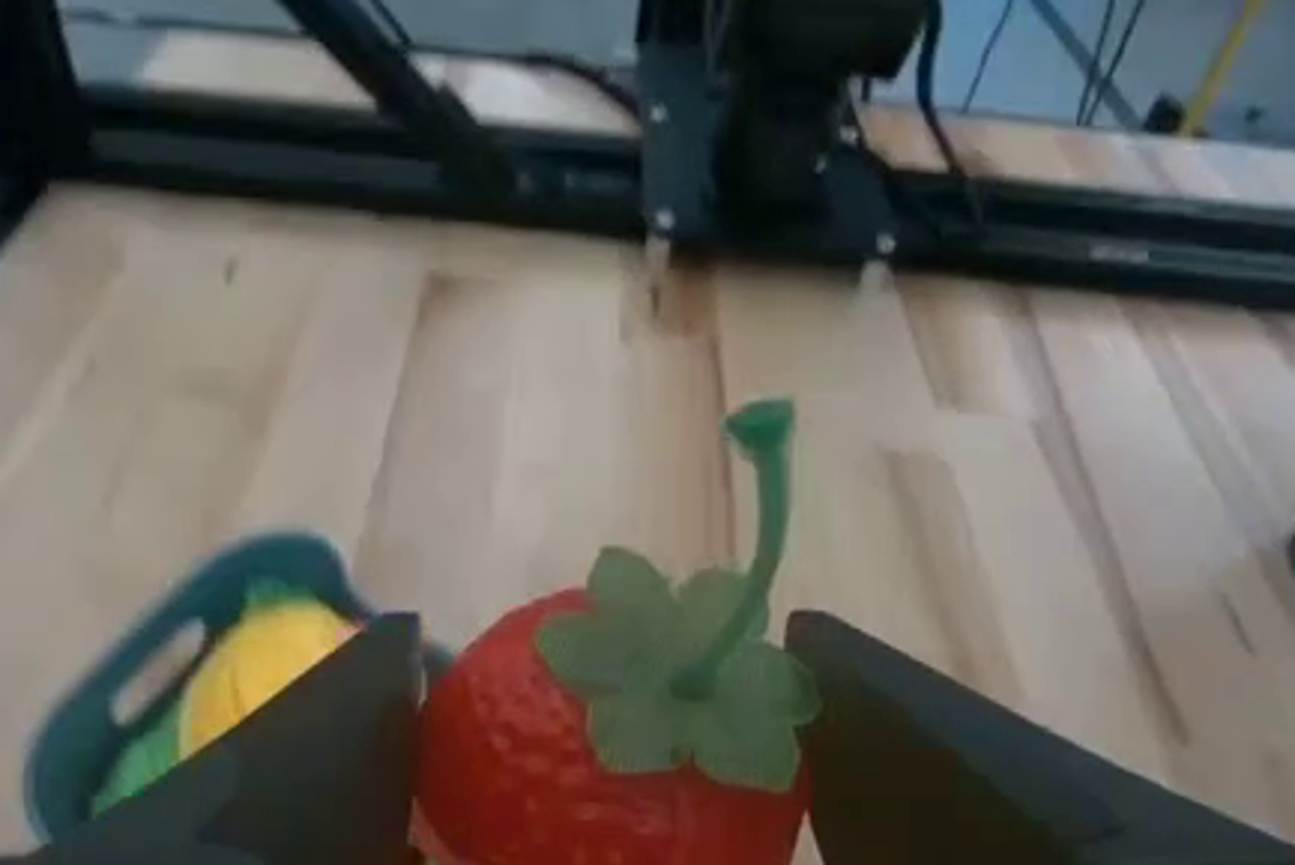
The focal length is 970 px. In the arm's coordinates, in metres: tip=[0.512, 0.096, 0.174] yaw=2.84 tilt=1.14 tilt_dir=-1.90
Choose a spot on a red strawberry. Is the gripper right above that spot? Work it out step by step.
Red strawberry: pixel (617, 773)
Spot straight below the gripper: (612, 644)
Error right in the picture ~ -0.002 m
Error up in the picture ~ -0.021 m
Picture right, in the arm's axes = (cos(yaw), sin(yaw)) = (cos(2.84), sin(2.84)) = (-0.955, 0.297)
Picture up, in the arm's axes = (-sin(yaw), cos(yaw)) = (-0.297, -0.955)
Move = error right * picture right + error up * picture up = -0.002 * (-0.955, 0.297) + (-0.021) * (-0.297, -0.955) = (0.008, 0.019) m
Goal = tip + move = (0.512, 0.096) + (0.008, 0.019) = (0.520, 0.115) m
Distance to move = sqrt(0.008**2 + 0.019**2) = 0.021 m
Lined up (within 0.02 m)? 0.021 >= 0.02, so no
